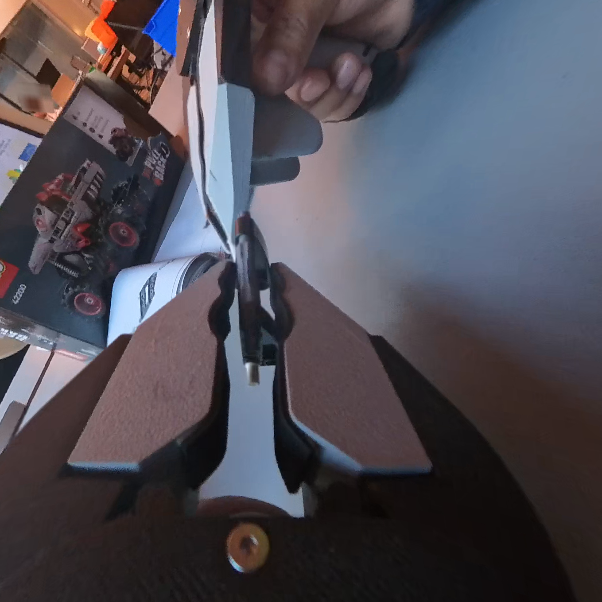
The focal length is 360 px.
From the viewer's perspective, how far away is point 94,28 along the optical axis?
4189mm

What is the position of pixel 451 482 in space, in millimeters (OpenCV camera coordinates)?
(25, 31, 66)

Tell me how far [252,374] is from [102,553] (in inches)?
3.04

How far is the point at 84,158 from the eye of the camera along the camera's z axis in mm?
336

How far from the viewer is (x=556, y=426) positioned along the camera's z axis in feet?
0.380

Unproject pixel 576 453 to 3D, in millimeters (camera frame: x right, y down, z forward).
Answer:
(75, 42, 111)

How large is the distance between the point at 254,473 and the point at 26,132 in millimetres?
551

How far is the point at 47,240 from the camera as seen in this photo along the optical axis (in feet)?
0.960

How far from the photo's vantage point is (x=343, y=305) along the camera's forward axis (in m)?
0.184

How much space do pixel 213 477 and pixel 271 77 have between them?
0.198m

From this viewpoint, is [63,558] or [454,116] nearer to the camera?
[63,558]

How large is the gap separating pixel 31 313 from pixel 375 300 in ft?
0.921

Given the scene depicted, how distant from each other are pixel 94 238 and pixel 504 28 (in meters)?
0.344

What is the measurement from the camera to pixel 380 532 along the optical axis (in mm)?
54

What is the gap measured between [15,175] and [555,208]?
554mm

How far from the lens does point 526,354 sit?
129 mm

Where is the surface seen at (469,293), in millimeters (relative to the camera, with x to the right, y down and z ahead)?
(63, -3, 148)

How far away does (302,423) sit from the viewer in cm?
7.2

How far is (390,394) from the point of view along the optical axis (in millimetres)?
82
